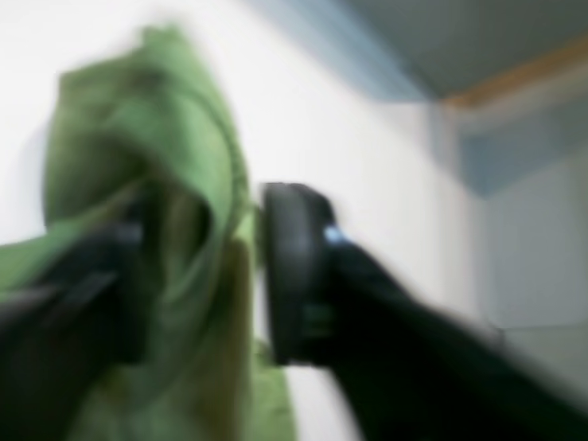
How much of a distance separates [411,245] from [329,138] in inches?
5.89

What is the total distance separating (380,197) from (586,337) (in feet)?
1.008

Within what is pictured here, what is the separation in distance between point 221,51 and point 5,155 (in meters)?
0.196

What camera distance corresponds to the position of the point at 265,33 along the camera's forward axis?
0.390 m

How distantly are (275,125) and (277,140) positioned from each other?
14 millimetres

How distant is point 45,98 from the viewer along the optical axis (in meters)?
0.215

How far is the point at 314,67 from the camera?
0.439 metres

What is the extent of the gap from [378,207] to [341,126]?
8.7 centimetres

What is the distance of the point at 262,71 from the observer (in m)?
0.373

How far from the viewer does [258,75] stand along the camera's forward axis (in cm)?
36.7

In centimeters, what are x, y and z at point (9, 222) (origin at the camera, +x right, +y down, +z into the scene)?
(-13.5, 0.1, 18.5)

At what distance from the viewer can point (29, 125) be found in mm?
204

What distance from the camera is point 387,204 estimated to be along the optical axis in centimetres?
46.7

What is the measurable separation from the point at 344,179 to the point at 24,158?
28.4cm

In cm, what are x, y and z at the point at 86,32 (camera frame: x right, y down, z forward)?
(-12.5, -11.4, 24.7)

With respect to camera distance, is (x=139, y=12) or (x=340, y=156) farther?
(x=340, y=156)

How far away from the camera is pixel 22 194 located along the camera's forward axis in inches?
7.63

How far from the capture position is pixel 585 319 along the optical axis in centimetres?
55.8

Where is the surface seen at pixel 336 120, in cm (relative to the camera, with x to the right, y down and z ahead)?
(3.9, -9.7, 44.2)

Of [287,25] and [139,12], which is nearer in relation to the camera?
[139,12]
